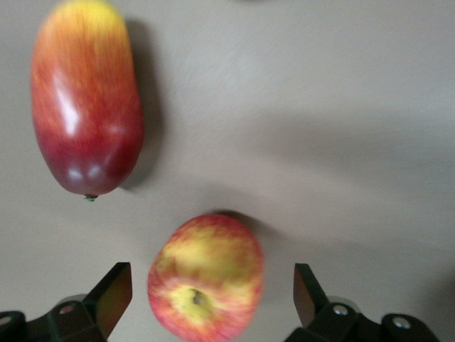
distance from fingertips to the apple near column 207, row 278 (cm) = 1.7
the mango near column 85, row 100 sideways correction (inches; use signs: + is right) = -2.8
